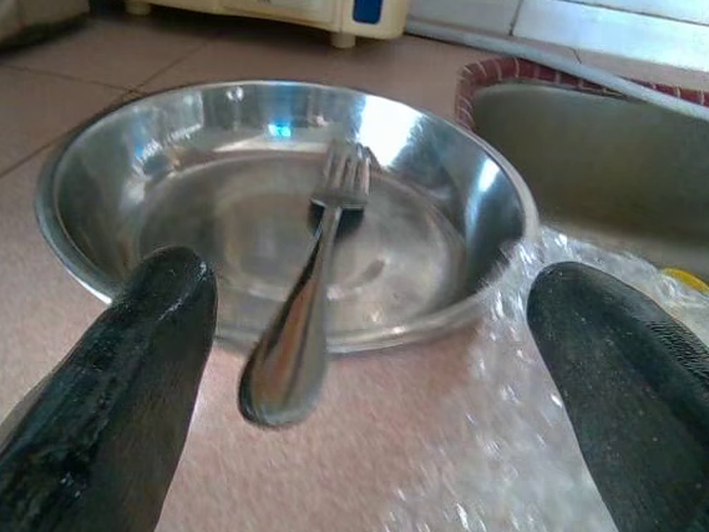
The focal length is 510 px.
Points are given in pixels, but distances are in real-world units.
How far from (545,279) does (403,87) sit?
266 mm

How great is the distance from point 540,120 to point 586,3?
12.8 cm

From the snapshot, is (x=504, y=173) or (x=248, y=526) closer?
(x=248, y=526)

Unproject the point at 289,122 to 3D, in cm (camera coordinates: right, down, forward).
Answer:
(-3.0, -6.5, 22.8)

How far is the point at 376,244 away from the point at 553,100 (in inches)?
11.11

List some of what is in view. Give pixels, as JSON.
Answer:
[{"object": "polished metal fork", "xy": [318, 275]}]

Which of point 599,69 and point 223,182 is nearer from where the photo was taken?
point 223,182

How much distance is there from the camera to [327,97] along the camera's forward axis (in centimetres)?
22.8

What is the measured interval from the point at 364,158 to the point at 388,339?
123mm

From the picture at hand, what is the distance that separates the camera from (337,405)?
0.142 metres

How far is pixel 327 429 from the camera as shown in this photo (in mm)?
136

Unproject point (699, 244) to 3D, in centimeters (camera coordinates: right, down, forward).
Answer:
(31.4, -1.9, 45.9)

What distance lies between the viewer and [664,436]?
0.066m

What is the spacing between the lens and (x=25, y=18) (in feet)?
0.925

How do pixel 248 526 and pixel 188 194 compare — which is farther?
pixel 188 194

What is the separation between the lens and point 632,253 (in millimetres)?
462

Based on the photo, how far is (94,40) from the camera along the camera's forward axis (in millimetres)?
321

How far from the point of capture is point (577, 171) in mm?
437
